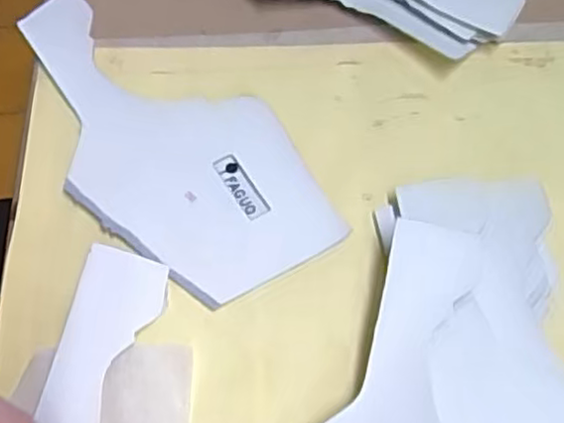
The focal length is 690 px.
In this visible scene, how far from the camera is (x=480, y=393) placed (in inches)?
10.58

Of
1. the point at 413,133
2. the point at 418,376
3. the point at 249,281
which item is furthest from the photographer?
the point at 413,133

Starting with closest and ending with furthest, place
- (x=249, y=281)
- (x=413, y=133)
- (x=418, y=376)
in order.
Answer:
1. (x=418, y=376)
2. (x=249, y=281)
3. (x=413, y=133)

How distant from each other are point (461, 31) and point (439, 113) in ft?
0.160

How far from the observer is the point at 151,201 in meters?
0.314

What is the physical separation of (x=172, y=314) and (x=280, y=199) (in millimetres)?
73

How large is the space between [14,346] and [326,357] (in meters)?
0.130

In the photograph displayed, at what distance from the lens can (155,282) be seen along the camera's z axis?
11.58 inches

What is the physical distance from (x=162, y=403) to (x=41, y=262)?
0.087 m

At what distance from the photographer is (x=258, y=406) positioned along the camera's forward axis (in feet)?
0.915

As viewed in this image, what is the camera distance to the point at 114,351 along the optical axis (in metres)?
0.279

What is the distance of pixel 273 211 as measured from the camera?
1.038ft

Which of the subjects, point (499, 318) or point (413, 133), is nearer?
point (499, 318)

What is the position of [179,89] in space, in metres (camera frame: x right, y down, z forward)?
(-0.053, -0.063, 0.349)

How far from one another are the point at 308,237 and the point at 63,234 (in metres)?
0.113

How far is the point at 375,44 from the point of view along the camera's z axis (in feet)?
1.177

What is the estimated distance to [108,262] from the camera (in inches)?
11.33

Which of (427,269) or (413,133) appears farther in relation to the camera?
(413,133)

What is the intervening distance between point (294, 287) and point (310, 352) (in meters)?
0.029

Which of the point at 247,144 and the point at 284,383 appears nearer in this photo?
the point at 284,383

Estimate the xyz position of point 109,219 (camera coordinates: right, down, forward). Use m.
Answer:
(-0.079, 0.004, 0.309)

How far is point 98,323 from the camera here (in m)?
0.280

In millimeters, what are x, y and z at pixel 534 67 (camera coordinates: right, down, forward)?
(129, -74, 359)
